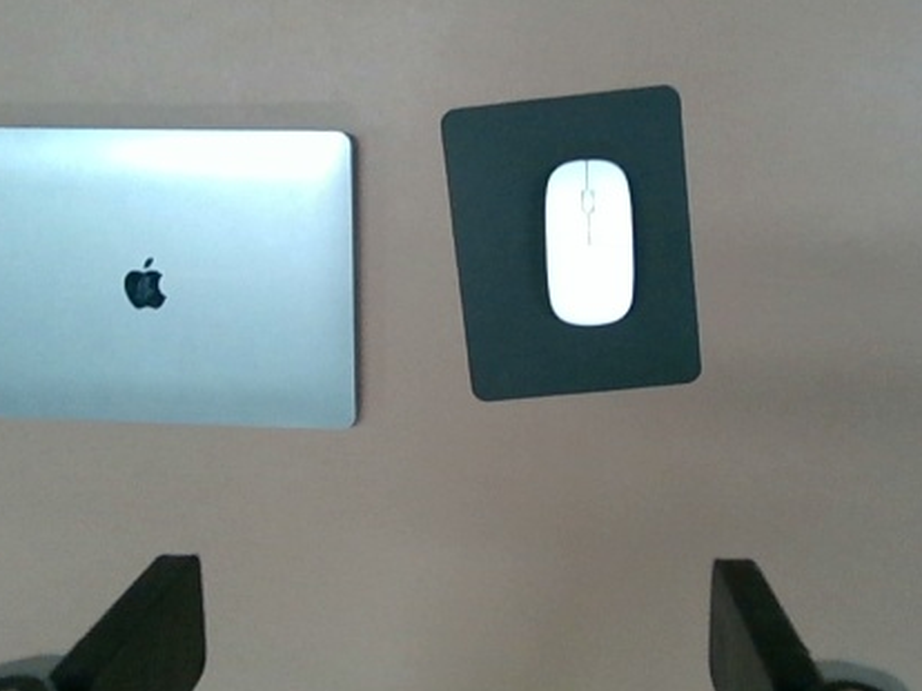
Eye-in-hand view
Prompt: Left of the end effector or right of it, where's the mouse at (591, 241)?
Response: Right.

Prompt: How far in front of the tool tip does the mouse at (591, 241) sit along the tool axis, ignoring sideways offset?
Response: Approximately 0.423 m.

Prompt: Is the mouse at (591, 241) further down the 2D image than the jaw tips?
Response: No.

